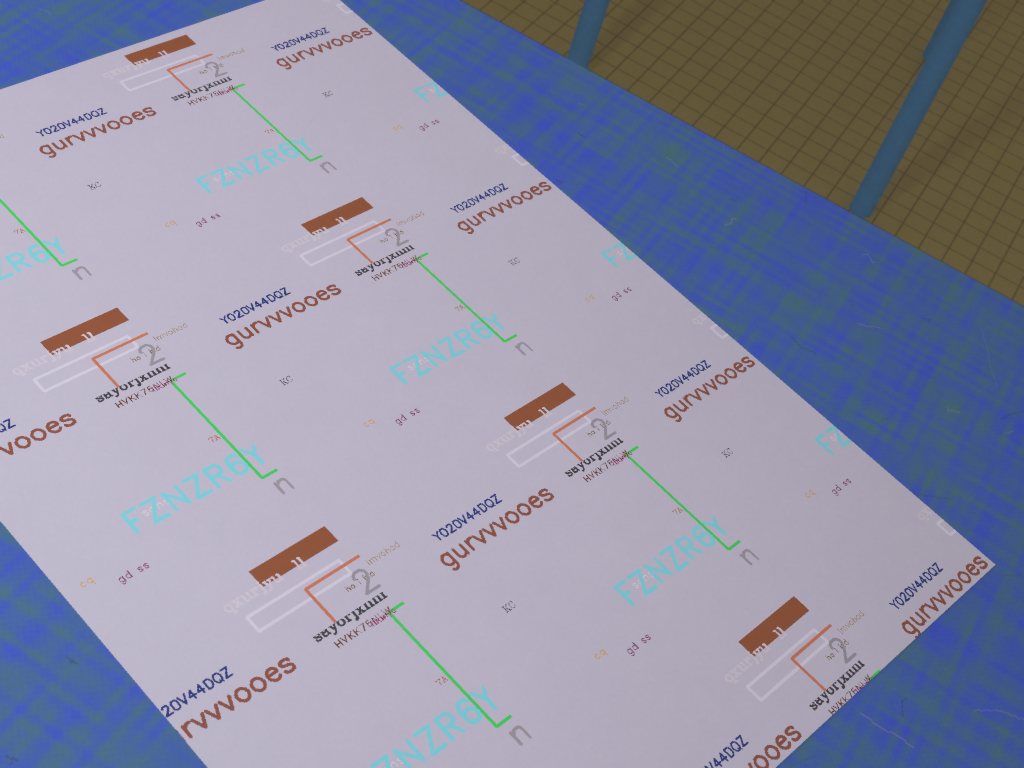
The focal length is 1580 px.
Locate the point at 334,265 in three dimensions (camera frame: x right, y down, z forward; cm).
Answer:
(-5.1, -3.4, 45.9)

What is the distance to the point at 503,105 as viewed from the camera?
1.730ft

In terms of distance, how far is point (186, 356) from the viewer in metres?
0.423

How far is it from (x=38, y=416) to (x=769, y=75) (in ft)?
5.627

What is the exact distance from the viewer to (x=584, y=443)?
17.16 inches

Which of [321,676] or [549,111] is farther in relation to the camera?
[549,111]

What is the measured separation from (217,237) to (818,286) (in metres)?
0.189

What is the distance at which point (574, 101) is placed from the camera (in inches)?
21.18

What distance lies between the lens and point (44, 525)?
14.90 inches

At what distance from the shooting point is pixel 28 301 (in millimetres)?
423

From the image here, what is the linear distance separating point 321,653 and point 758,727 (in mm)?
108

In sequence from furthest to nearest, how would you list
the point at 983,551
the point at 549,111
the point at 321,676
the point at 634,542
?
the point at 549,111
the point at 983,551
the point at 634,542
the point at 321,676

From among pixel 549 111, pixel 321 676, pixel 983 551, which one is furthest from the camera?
pixel 549 111

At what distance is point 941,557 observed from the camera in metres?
0.439

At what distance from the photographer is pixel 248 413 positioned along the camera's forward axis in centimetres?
41.5

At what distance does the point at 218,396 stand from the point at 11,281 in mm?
66

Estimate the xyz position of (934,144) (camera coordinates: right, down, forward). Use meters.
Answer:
(0.531, -0.301, 1.990)

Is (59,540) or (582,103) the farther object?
(582,103)

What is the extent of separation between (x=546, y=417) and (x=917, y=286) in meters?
0.150

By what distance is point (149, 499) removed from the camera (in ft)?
1.280

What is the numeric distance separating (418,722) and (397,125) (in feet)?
0.704

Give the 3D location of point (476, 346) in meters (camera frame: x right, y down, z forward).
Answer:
(-0.010, -0.011, 0.451)
